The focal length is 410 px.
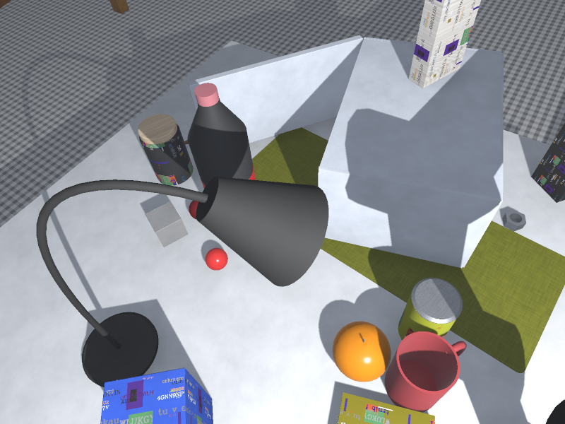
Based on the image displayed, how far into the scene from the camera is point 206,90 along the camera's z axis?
0.544m

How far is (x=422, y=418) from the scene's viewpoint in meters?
0.552

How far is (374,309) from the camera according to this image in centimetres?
67.3

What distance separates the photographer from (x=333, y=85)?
88.1 cm

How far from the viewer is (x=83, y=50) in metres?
2.397

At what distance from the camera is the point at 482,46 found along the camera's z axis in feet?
7.082

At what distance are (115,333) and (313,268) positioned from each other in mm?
342

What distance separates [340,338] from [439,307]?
14.3 centimetres

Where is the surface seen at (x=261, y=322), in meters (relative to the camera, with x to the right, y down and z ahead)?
(-0.034, 0.181, 0.673)

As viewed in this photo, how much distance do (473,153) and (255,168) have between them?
432mm

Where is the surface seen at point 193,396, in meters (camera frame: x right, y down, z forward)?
(-0.108, 0.224, 0.503)

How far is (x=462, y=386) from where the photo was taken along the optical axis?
1.952 feet

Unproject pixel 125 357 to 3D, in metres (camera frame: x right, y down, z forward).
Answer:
(-0.243, 0.224, 0.636)

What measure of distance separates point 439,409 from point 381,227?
0.915 feet

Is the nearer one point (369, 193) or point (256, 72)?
point (369, 193)

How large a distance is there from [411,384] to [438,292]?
0.419 feet

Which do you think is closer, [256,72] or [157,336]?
[157,336]

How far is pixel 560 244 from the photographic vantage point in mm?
721

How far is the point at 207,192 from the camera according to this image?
348 mm

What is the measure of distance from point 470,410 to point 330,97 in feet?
2.103
